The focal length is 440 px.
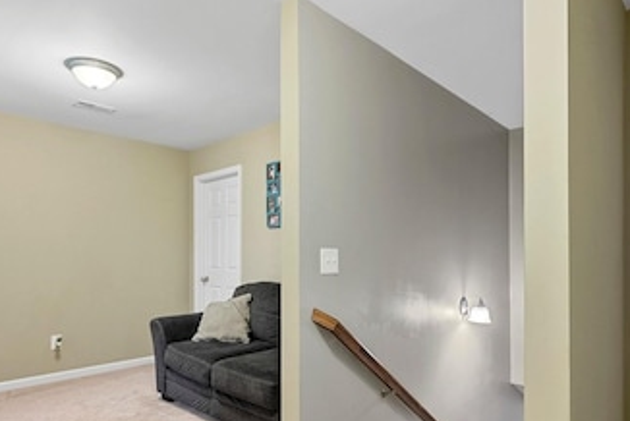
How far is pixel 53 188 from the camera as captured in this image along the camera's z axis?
4022 millimetres

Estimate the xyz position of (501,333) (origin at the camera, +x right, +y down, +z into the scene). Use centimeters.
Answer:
(173, 117, 398)

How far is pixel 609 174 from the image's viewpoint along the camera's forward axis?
5.82 ft

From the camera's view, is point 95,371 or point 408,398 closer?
point 408,398

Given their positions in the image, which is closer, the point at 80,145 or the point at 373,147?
the point at 373,147

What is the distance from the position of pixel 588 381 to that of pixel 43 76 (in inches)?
140

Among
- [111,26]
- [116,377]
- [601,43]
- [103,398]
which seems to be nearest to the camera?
[601,43]

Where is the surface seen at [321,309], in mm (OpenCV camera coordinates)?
(31, 501, 2102)

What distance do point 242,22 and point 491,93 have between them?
1970 mm

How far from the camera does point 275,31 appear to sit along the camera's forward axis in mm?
2578

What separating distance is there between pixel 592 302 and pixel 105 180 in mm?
4205

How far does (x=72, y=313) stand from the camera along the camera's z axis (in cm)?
401

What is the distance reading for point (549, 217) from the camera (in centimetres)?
126

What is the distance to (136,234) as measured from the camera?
452cm

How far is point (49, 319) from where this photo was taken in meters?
3.86

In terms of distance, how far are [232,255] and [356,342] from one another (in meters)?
2.49

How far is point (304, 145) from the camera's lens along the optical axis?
211 cm

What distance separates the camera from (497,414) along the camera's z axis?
378 cm

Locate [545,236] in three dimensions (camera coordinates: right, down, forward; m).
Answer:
(0.66, 0.09, 1.27)

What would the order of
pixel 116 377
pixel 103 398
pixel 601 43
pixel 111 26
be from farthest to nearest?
pixel 116 377 → pixel 103 398 → pixel 111 26 → pixel 601 43

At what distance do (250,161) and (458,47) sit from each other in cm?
227

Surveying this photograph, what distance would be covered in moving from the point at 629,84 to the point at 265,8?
5.87 feet

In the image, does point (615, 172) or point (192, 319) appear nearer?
point (615, 172)
